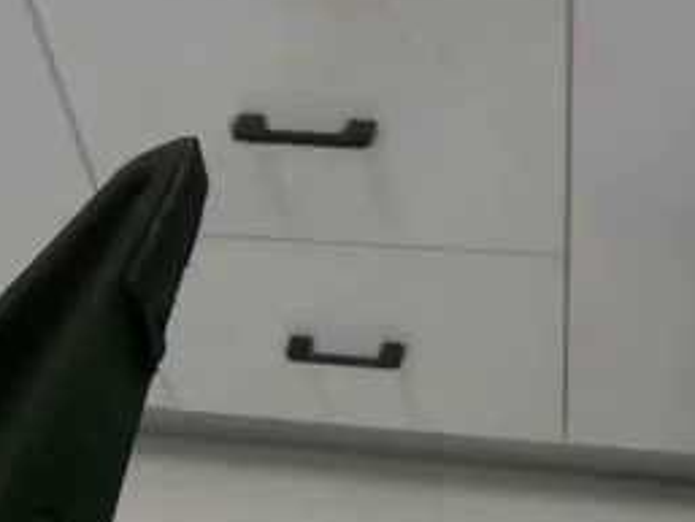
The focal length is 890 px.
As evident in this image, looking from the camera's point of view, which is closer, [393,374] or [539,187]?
[539,187]

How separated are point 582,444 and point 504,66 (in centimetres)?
36.2

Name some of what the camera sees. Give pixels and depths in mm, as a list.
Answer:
- drawers [298, 98]: 640 mm

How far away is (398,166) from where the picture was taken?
0.648 m

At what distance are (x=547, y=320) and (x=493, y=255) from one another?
0.074 m

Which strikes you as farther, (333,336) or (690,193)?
(333,336)

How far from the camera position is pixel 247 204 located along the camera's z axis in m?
0.714

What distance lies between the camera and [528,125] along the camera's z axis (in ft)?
1.953

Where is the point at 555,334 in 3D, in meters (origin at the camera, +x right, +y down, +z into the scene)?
(0.169, 0.059, 0.700)

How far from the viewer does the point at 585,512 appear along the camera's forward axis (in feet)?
2.744

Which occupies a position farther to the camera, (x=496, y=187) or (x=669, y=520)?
(x=669, y=520)

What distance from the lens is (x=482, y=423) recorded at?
78.3 centimetres

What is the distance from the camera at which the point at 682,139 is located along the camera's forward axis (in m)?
0.565

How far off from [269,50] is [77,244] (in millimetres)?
534

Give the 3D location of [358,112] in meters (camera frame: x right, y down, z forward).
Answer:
(0.010, -0.105, 0.632)

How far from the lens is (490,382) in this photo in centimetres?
75.1

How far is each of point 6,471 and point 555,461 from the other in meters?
0.839

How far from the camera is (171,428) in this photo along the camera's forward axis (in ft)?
3.233
